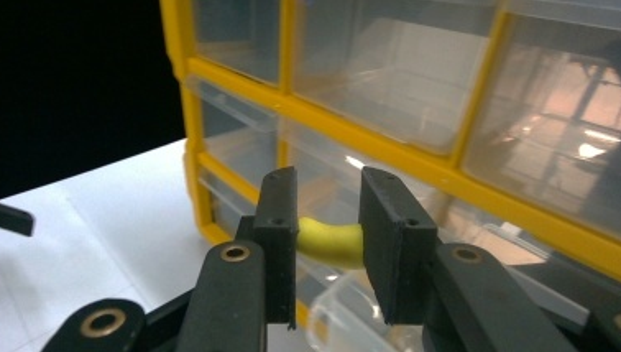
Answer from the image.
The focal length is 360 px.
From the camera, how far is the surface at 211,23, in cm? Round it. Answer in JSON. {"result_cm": 28}
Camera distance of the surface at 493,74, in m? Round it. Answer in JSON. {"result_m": 0.15}
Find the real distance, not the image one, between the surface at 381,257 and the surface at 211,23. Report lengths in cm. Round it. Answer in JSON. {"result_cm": 26}
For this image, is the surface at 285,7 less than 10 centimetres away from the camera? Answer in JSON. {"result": false}
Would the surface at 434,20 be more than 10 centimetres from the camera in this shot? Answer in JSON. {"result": true}
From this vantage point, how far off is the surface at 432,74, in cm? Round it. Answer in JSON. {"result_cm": 17}
